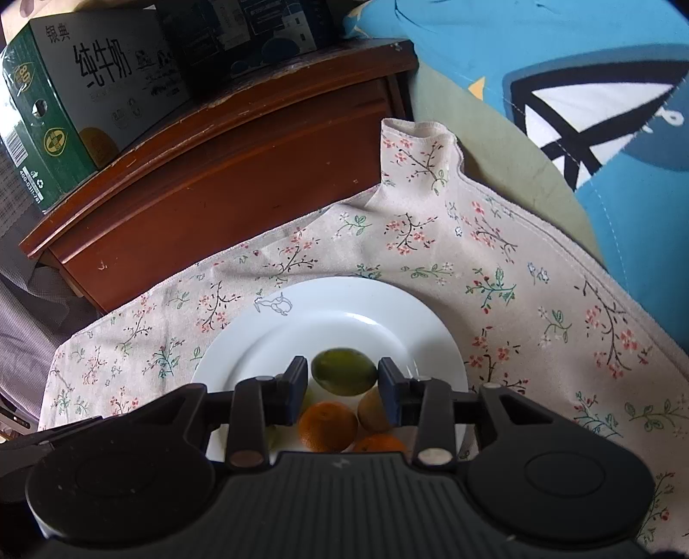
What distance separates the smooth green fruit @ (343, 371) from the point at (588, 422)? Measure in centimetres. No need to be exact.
16 cm

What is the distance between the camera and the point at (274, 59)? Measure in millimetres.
376 mm

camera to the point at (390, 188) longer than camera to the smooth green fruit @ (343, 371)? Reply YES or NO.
YES

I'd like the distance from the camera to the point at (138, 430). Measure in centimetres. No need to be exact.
6 cm

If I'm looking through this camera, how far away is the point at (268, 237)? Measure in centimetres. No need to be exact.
35 cm

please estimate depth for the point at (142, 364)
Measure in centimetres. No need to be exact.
28 cm

